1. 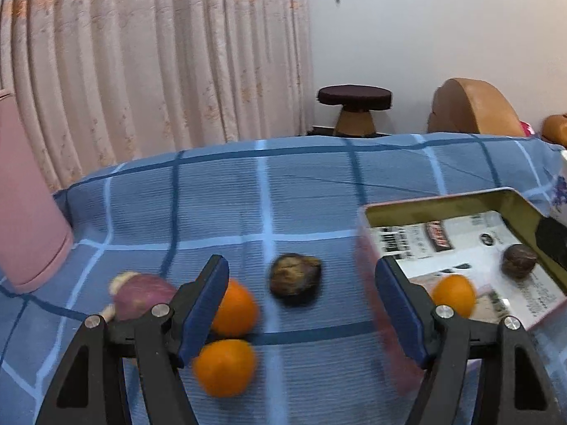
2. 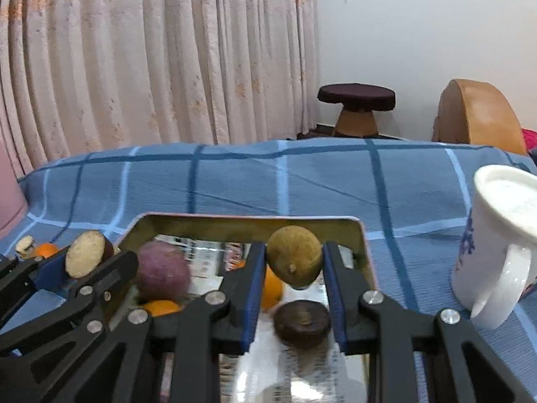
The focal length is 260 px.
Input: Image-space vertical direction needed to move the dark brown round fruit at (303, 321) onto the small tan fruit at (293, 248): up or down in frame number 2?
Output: Up.
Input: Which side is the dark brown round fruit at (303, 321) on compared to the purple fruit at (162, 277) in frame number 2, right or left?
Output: Right.
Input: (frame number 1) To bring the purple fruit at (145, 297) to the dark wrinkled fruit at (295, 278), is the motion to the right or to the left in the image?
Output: Right.
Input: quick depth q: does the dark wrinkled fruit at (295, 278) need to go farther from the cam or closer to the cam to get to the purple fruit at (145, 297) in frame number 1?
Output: Closer.
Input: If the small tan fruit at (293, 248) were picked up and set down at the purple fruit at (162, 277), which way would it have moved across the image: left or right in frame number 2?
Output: Left.
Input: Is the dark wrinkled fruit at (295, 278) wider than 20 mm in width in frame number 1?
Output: Yes.
